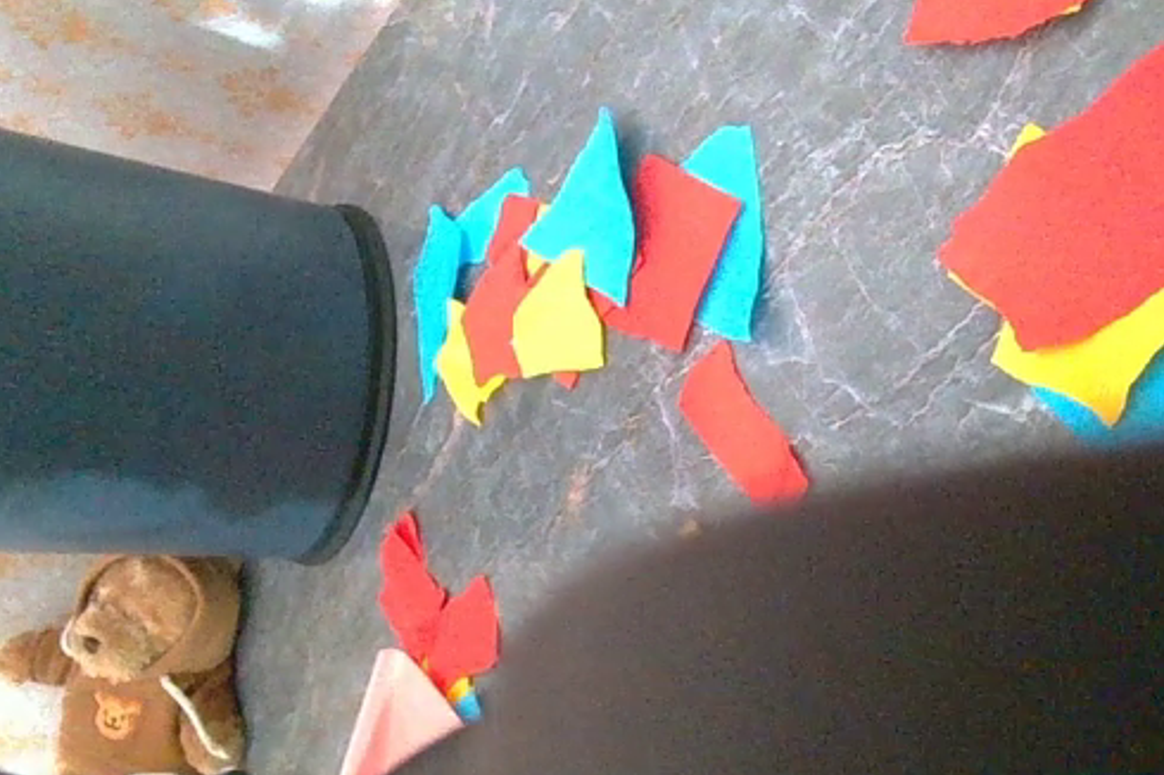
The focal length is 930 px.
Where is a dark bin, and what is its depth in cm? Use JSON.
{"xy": [155, 348], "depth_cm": 44.6}
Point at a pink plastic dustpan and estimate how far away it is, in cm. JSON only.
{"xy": [407, 697], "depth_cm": 46.6}
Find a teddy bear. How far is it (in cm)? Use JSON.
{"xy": [138, 662], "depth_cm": 64.5}
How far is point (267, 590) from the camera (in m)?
0.661
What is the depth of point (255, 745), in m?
0.656
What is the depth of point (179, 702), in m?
0.656
